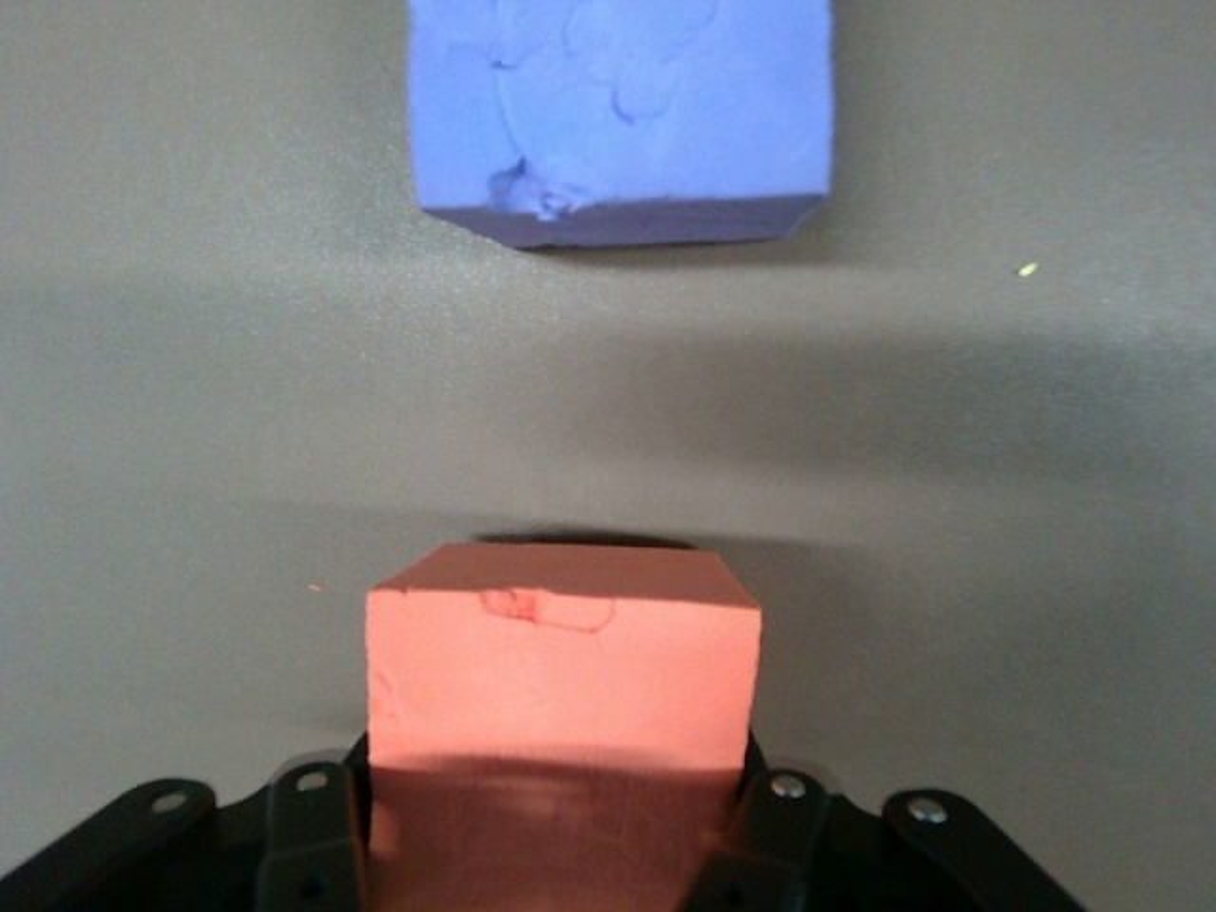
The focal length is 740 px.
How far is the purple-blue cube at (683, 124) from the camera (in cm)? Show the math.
Physical size ~ 6.0 cm
Edges: (411, 124), (833, 124)
Apparent size = 833 - 411 = 422 px
Distance from the camera = focal length * physical size / apparent size = 740 * 6.0 / 422 = 10.5 cm
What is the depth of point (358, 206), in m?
0.17
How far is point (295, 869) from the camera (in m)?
0.09
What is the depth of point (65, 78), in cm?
16.9
